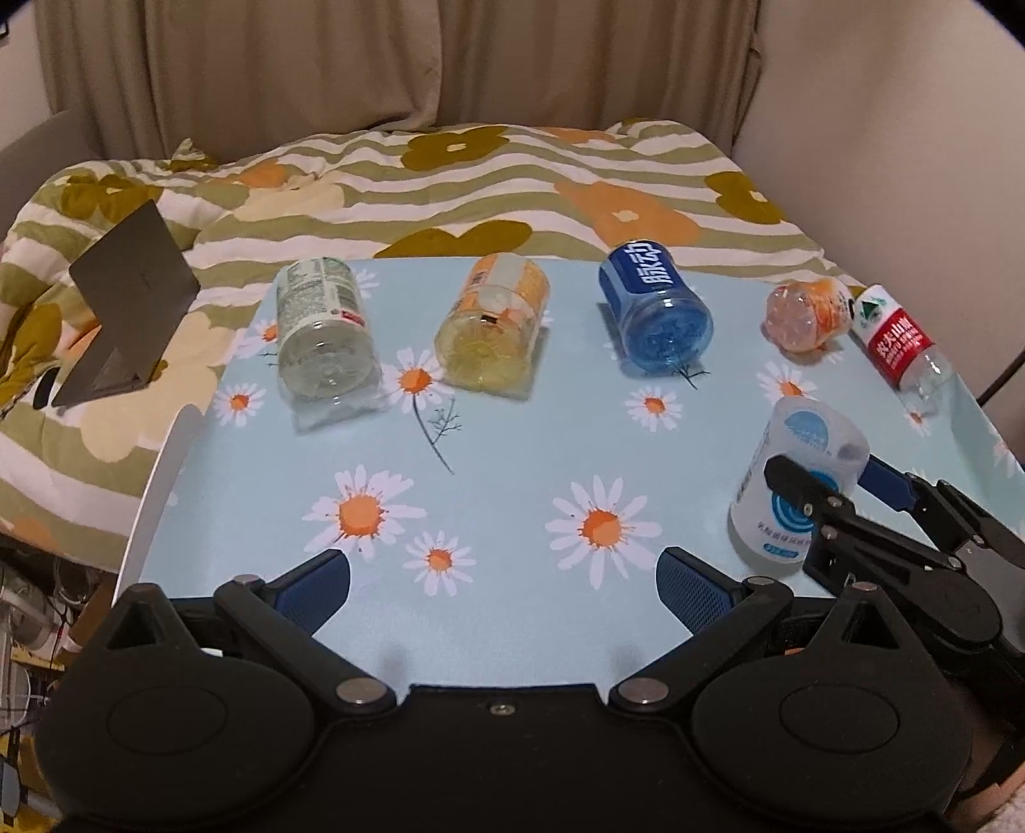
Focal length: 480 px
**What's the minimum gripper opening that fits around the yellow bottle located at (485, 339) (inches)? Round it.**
2 inches

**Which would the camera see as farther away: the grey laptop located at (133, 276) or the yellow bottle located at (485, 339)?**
the grey laptop

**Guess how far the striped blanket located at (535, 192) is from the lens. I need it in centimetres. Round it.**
77 centimetres

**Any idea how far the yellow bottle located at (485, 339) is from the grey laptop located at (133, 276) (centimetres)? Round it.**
62 centimetres

